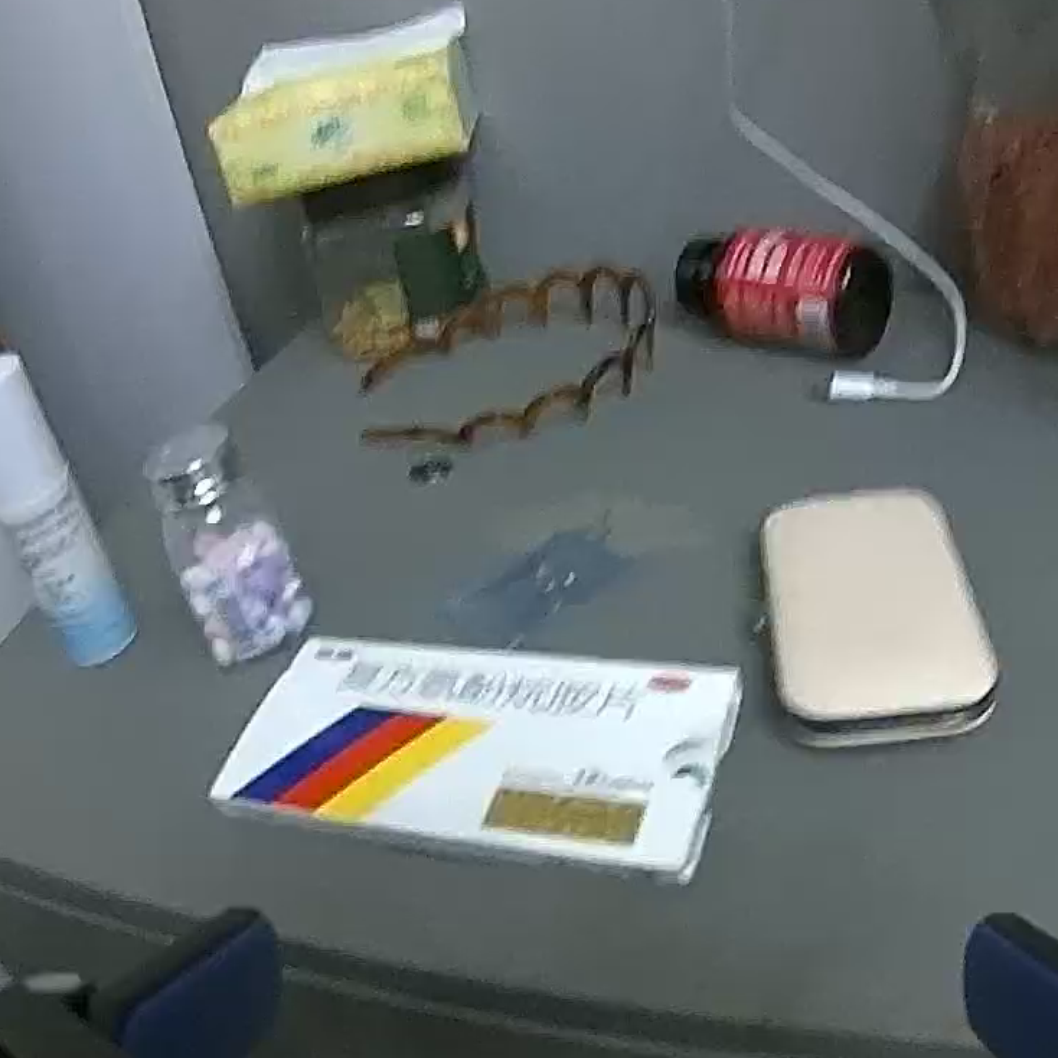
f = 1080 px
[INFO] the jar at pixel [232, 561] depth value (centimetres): 33
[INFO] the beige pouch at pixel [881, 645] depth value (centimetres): 29
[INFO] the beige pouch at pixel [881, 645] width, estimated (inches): 2
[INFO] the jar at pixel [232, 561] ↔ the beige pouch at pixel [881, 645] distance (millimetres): 202
